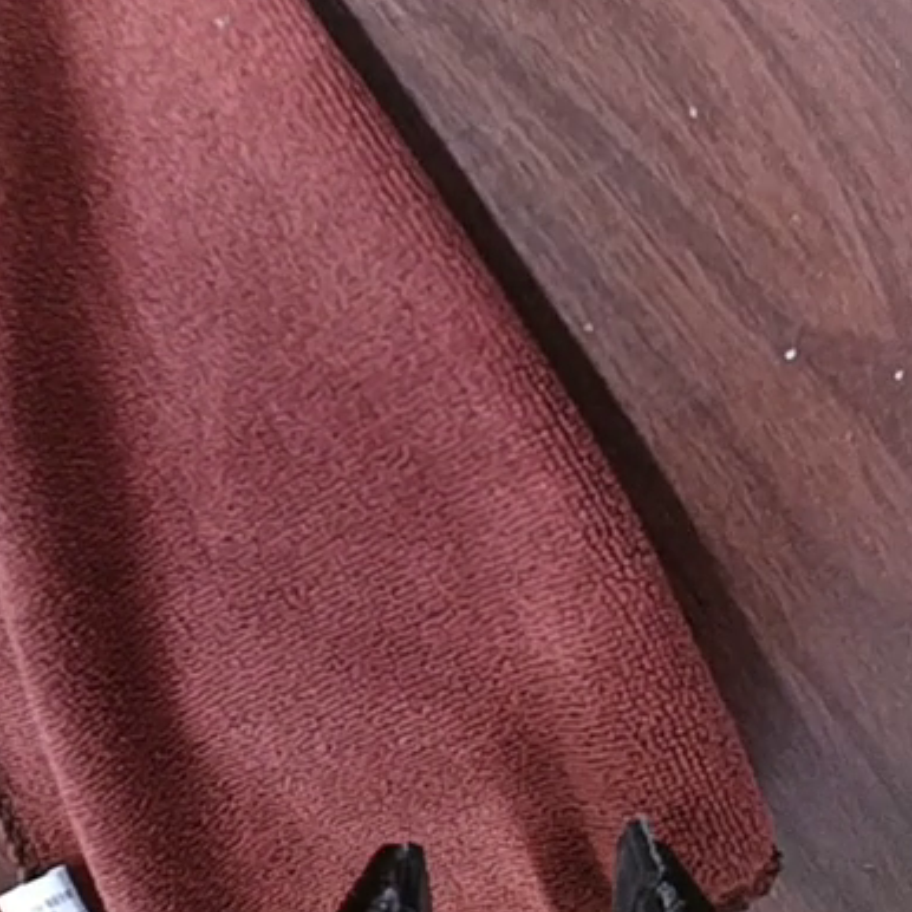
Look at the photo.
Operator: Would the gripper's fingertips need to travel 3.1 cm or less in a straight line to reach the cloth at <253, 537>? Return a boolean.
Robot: False
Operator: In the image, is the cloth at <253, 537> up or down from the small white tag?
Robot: Up
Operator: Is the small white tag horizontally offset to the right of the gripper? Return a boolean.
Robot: False
